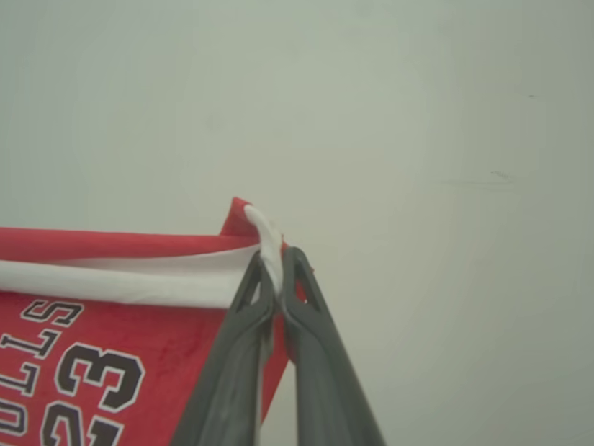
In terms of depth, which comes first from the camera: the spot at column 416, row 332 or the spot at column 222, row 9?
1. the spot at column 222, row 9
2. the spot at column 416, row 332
2
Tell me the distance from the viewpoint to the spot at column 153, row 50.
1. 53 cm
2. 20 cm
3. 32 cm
1
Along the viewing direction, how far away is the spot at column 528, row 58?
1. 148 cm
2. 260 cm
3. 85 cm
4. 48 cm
4
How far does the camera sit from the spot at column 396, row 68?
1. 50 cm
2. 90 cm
1
